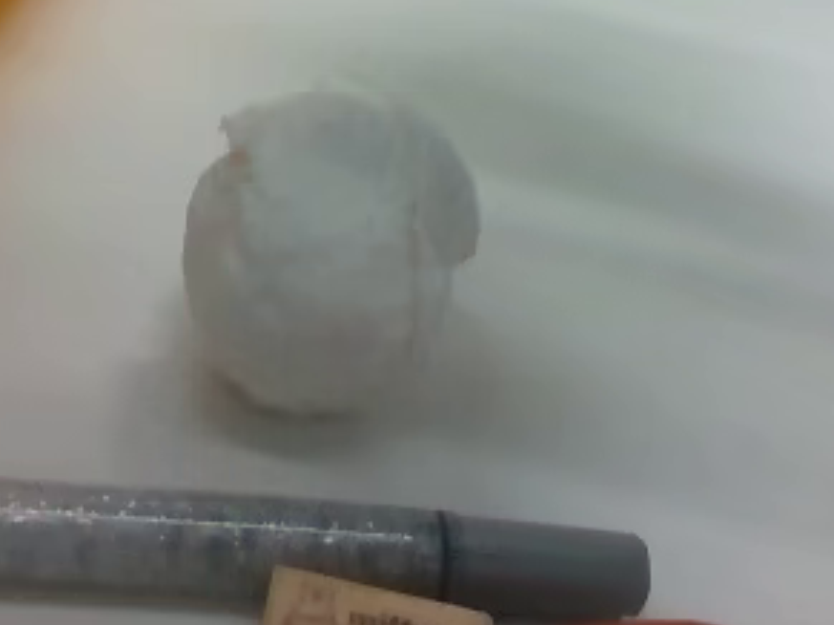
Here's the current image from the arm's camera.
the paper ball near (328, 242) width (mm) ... 45
